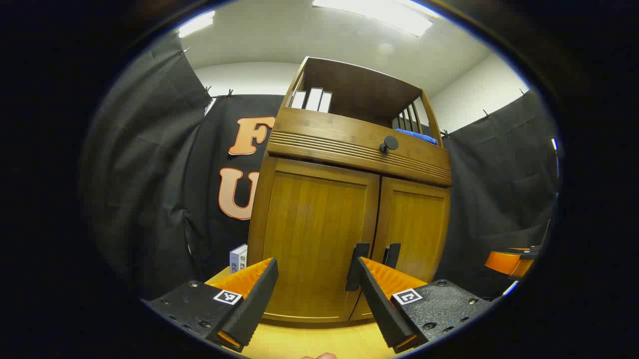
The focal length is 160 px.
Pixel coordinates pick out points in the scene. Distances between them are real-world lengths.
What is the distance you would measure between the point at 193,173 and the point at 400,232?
1.038 m

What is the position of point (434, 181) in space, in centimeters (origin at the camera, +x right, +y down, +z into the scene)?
(32.7, -0.2, 36.4)

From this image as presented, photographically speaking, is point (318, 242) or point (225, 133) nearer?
point (318, 242)

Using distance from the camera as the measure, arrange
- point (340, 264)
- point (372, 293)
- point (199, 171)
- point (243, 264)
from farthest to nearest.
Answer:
point (199, 171)
point (243, 264)
point (340, 264)
point (372, 293)

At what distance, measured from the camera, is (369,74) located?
0.559 meters

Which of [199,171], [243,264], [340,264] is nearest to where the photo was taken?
[340,264]

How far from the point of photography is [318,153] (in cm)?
34.2

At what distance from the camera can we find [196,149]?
766 millimetres

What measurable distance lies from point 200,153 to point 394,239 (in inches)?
42.17

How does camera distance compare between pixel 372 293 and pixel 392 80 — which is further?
pixel 392 80

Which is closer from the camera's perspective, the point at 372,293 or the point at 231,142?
the point at 372,293

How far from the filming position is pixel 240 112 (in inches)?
35.80

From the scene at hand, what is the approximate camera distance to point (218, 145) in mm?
840

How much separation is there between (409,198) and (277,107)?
973 mm

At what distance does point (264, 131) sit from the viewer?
0.872 meters

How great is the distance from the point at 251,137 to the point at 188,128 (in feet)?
1.511

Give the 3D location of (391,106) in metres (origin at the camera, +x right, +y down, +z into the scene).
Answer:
(0.417, -0.481, 0.740)

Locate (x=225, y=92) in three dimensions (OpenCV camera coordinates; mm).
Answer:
(-814, -902, 1030)

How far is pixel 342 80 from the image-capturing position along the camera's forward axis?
0.632m

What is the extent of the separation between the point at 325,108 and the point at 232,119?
2.501 feet

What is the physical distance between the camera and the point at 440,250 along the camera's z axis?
1.077 feet

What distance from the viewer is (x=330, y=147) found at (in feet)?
1.150

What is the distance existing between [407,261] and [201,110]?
1.436 metres
